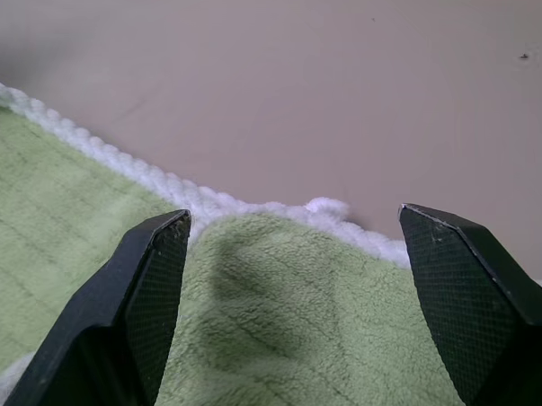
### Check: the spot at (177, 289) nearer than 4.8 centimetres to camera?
nope

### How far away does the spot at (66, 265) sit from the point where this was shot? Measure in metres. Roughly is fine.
About 0.13 metres from the camera.

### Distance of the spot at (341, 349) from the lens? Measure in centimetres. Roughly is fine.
Around 10 centimetres.

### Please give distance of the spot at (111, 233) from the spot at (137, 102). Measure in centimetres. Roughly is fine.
approx 9 centimetres

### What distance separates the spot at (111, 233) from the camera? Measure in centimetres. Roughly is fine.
Maybe 13 centimetres.

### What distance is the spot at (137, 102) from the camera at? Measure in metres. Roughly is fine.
0.19 metres or so.

